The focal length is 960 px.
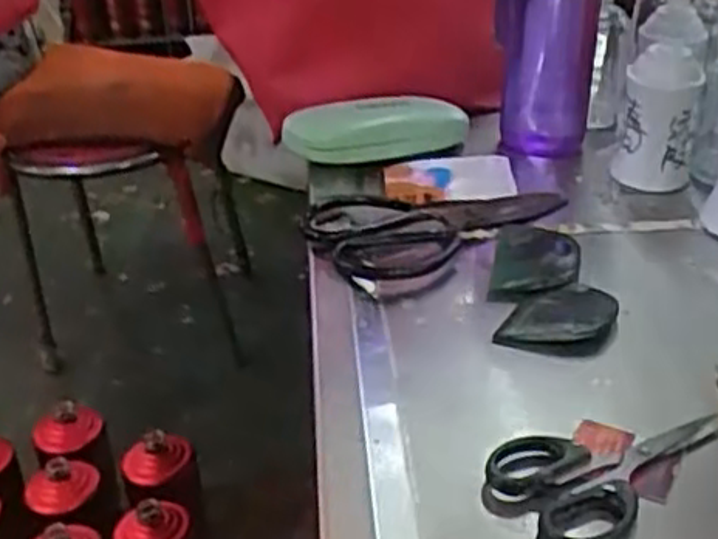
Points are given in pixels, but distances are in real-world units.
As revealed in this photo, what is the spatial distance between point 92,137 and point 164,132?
0.102 m

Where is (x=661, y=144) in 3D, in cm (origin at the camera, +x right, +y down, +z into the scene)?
(22.7, -9.4, 71.0)

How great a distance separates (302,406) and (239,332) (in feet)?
0.948

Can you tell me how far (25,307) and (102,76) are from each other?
20.11 inches

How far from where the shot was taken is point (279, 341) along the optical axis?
1.609 m

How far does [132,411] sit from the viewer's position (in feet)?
5.300

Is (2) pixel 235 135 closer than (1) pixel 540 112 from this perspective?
No

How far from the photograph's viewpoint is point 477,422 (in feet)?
1.578

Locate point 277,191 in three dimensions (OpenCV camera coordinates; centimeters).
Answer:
(-17.8, -17.1, 210.4)

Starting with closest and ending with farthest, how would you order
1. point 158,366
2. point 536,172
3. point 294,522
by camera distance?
point 536,172
point 294,522
point 158,366

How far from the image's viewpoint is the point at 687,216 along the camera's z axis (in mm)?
678

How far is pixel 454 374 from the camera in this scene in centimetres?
52.7

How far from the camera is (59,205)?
196.3 cm

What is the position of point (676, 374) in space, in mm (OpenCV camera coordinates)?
(174, 57, 518)

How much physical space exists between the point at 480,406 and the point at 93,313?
1441mm

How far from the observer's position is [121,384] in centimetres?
164.7

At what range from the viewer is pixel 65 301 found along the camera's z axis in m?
1.850

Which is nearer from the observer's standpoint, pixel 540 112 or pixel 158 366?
pixel 540 112

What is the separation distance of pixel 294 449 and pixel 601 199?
831mm

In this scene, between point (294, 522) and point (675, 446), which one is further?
point (294, 522)

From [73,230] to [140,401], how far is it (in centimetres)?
50.1

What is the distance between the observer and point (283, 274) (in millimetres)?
1770

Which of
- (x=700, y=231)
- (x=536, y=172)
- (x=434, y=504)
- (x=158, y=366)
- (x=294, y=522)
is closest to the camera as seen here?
(x=434, y=504)
